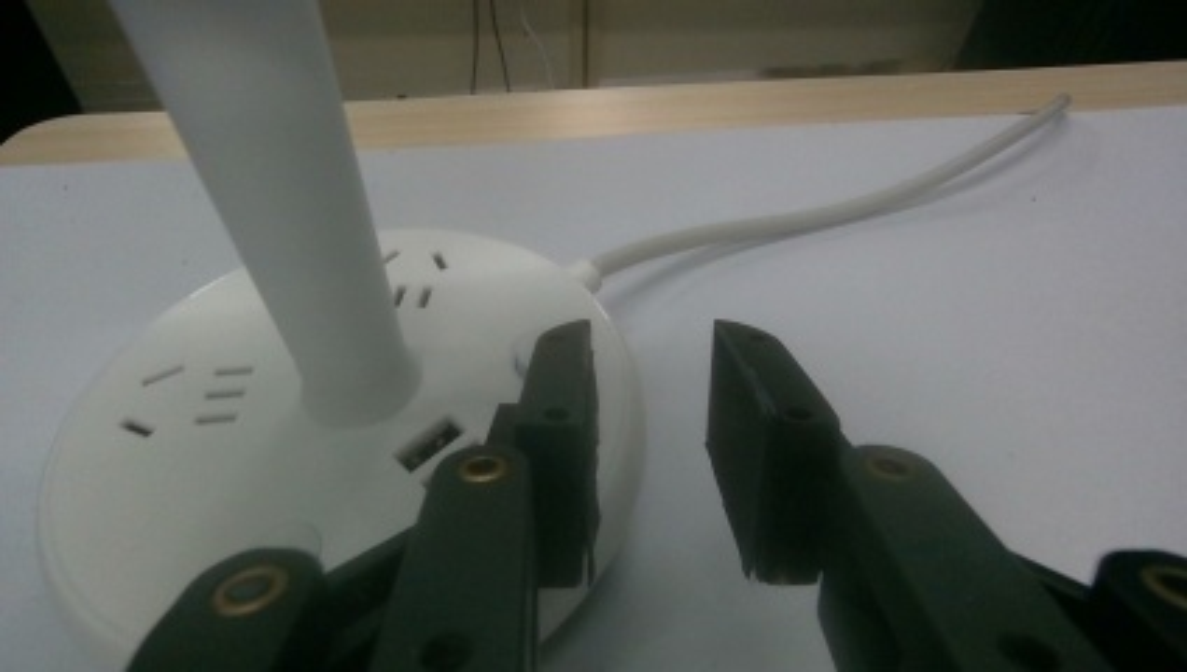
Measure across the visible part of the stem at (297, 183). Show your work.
Actual size: about 2.2 cm
Endpoints: (222, 221), (355, 155)
Apparent size = sqrt((355 - 222)^2 + (221 - 155)^2) = 148 px
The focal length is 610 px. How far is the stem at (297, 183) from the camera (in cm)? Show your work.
Depth = focal length * actual size / apparent size = 610 * 2.2 / 148 = 9.1 cm
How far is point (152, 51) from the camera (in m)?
0.07
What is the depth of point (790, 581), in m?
0.08
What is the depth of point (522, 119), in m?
0.32
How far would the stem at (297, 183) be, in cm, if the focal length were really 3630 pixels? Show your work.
Depth = focal length * actual size / apparent size = 3630 * 2.2 / 148 = 54.0 cm
